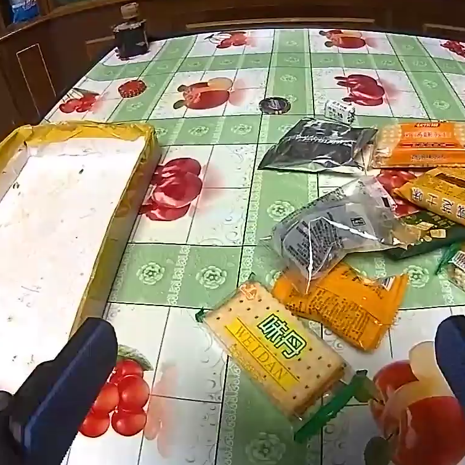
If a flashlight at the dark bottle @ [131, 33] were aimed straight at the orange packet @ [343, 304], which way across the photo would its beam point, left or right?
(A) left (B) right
B
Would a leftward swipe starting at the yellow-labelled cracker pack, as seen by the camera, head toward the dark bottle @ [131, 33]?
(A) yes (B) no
A
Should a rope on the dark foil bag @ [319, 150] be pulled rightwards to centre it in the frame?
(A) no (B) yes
A
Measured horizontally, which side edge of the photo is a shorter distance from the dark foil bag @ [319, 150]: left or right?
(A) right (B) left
A
